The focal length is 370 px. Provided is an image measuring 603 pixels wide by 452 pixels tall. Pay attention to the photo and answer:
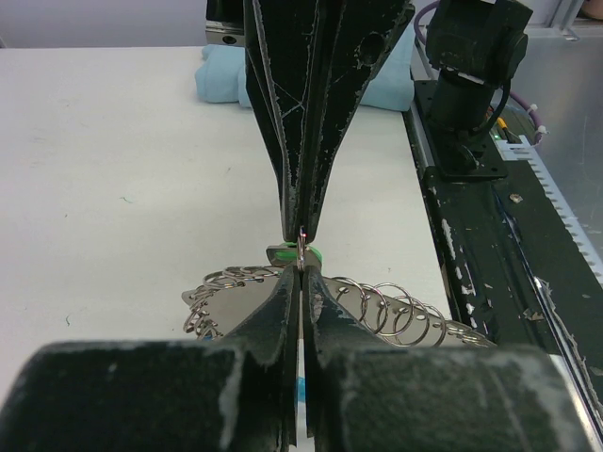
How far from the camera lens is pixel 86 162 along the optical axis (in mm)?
422

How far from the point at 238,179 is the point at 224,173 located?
1.9 centimetres

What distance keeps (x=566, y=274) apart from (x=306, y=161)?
0.940 ft

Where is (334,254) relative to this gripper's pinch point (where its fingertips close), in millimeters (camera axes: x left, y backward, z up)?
(-27, -181, -7)

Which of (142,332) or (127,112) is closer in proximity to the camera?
(142,332)

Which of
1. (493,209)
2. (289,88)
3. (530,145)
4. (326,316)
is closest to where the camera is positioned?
(326,316)

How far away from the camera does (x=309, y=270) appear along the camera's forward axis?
13.4 cm

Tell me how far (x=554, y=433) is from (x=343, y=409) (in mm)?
17

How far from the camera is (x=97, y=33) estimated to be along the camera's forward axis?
2.158ft

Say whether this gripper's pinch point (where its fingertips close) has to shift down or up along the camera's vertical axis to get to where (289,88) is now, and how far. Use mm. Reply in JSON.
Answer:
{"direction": "up", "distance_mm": 63}

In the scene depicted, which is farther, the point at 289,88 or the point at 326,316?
the point at 289,88

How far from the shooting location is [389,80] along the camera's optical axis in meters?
0.461

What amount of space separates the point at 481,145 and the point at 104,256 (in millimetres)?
406

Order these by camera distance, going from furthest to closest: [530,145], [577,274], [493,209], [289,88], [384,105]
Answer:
[384,105]
[530,145]
[493,209]
[577,274]
[289,88]

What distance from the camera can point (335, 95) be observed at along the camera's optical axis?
0.120 m

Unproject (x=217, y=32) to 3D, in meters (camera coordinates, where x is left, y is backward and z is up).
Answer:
(0.038, -0.155, 0.082)

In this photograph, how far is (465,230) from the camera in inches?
13.50

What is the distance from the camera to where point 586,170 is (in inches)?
15.41

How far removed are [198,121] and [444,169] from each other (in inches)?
12.01

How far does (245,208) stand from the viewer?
369 millimetres

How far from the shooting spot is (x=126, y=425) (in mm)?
29

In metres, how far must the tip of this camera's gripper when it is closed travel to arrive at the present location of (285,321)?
0.061

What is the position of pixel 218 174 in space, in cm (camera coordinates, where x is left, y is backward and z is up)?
(9.8, -40.3, 5.5)

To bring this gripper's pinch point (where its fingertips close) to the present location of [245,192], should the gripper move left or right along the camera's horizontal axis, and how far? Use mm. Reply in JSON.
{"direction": "left", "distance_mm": 62}

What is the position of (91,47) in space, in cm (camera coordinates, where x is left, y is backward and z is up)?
(40.1, -67.6, 33.1)

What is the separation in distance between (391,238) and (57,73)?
0.576 metres

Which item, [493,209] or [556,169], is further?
[556,169]
